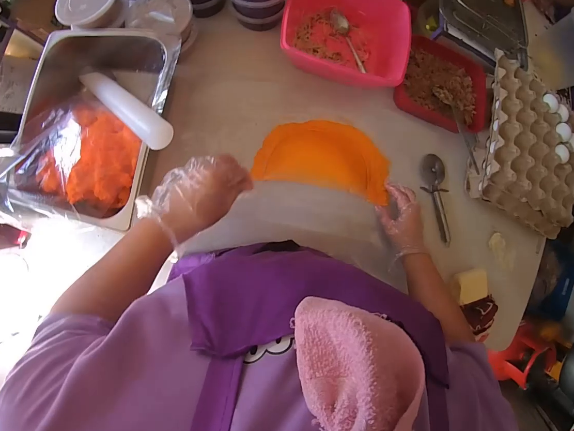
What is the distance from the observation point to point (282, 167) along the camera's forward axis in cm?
57.1

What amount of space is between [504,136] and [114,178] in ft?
2.23

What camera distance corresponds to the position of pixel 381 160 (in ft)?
1.92

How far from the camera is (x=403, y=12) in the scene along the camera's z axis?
45.7cm

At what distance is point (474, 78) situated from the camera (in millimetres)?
558

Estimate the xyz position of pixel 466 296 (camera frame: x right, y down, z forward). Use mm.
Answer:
(376, 154, 562)

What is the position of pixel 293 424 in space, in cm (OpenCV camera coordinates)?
(0.8, 10.4, 13.5)

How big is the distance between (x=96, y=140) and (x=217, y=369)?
0.39 m

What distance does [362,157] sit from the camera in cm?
58.6

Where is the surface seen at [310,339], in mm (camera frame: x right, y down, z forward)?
(15, 68, 167)

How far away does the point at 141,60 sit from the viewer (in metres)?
0.45

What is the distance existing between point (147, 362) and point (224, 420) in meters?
0.06

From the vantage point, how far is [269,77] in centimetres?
57.0

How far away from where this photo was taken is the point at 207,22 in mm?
541

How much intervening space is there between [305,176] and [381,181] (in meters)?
0.15

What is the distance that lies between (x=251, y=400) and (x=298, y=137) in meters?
0.49

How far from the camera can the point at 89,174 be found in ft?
1.32
